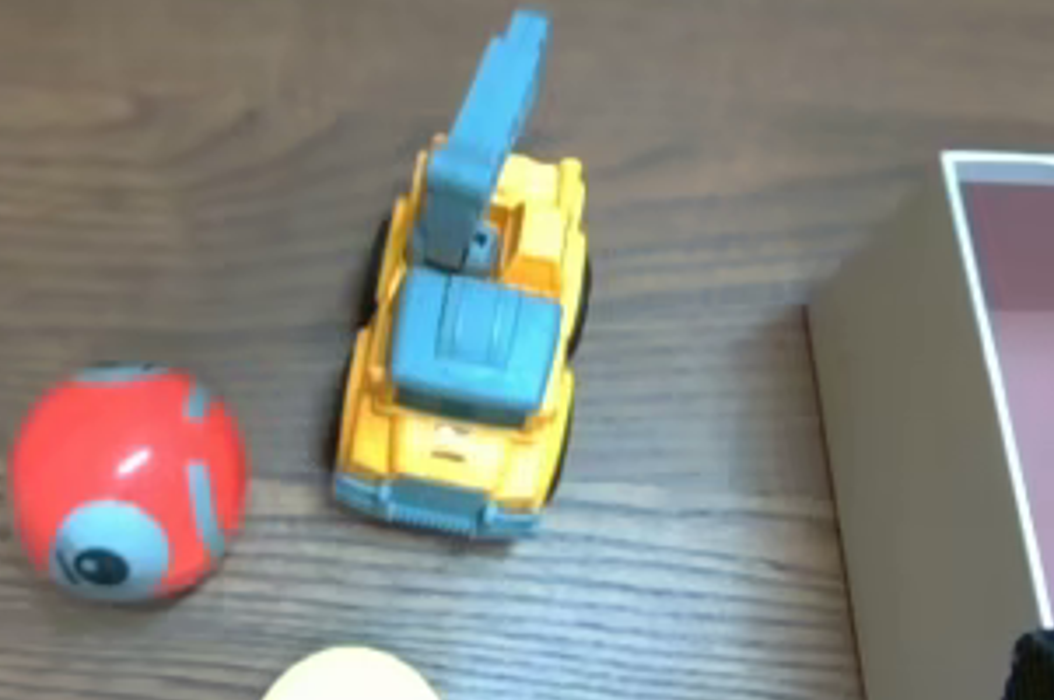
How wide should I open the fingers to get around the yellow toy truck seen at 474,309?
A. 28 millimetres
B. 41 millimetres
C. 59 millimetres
C
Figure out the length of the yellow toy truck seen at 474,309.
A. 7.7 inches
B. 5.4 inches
B
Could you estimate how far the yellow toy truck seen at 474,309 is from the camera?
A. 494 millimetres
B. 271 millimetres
B
